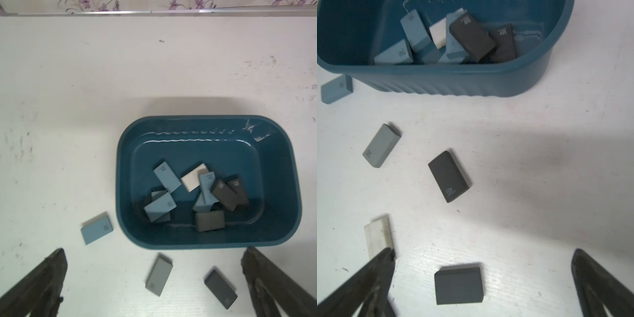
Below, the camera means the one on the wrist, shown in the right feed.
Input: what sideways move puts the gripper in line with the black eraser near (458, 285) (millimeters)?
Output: 20mm left
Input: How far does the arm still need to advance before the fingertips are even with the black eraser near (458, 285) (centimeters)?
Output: 3.5cm
